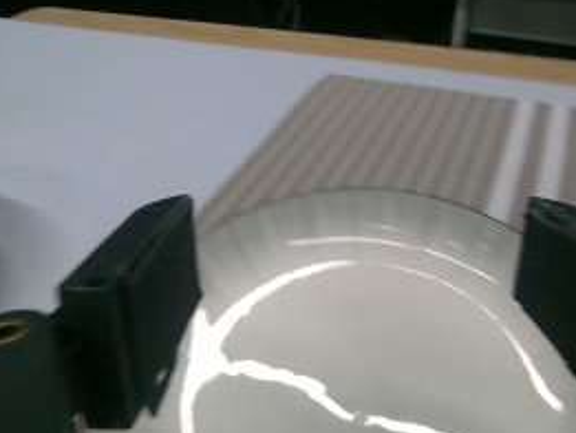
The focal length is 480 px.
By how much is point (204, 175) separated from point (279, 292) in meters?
0.119

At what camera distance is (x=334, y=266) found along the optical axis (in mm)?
220

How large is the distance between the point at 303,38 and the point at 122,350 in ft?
1.557

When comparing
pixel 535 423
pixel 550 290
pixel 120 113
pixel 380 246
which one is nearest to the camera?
pixel 550 290

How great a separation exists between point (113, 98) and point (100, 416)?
0.367m

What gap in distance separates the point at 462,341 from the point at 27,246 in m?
0.229

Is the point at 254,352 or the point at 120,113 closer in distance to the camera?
the point at 254,352

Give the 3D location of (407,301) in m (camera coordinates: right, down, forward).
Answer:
(0.053, 0.037, 0.208)

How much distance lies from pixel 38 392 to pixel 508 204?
246 millimetres

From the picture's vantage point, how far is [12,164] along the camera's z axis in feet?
1.103

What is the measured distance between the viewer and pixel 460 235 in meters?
0.214

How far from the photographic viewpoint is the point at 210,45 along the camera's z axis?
18.46 inches

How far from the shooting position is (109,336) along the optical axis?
70 millimetres

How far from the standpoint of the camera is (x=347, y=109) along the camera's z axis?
346mm

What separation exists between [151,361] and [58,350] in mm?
17

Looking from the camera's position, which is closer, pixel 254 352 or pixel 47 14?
pixel 254 352

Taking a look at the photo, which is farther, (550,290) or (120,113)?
(120,113)

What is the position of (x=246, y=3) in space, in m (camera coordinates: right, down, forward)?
(-0.132, -0.689, 1.560)

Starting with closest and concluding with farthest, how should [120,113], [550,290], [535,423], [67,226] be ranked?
[550,290] → [535,423] → [67,226] → [120,113]

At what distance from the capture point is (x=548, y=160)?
275 mm

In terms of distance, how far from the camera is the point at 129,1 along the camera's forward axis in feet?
4.429

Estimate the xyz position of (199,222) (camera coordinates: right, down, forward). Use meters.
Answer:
(-0.048, 0.003, 0.269)

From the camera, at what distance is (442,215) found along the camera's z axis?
0.218 m
